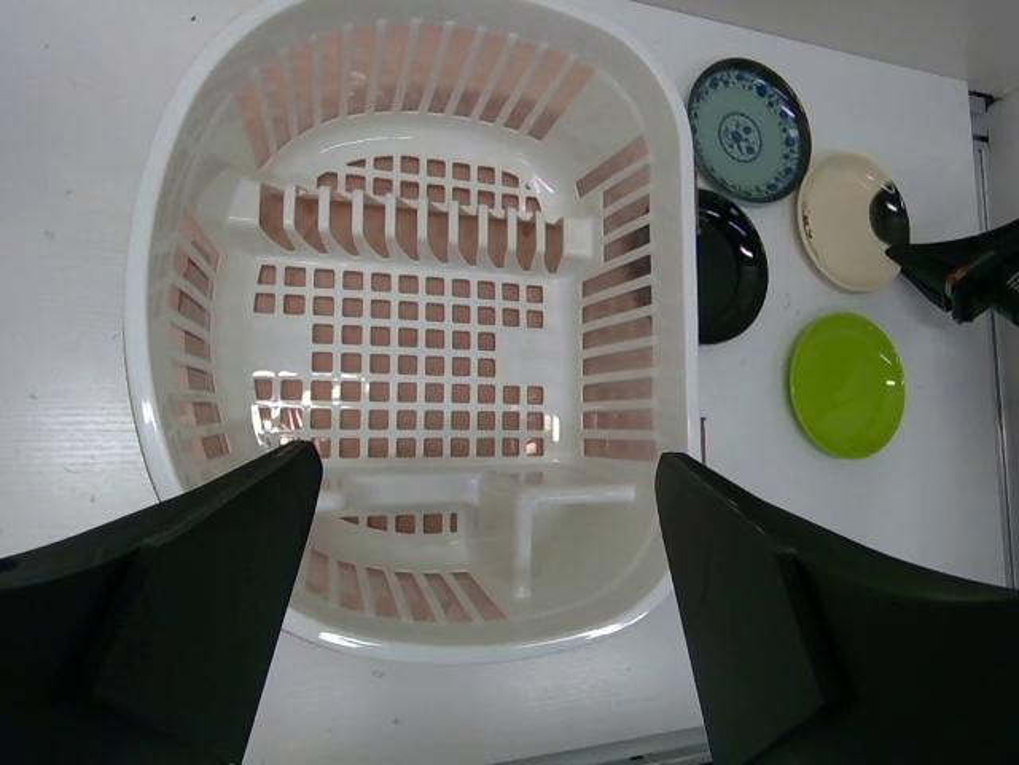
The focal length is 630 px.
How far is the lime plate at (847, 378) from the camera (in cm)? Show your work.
True span ≈ 15.1 cm
Edge pixels: (847, 313), (847, 458)
Apparent span = 458 − 313 = 145 px
Distance = focal length × true span / apparent span = 630 × 15.1 / 145 = 65.6 cm
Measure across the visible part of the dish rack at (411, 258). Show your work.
True span ≈ 32.5 cm
Edge pixels: (126, 330), (694, 330)
Apparent span = 694 − 126 = 568 px
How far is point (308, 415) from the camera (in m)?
0.475
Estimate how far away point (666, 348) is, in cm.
42.1
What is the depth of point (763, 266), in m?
0.614
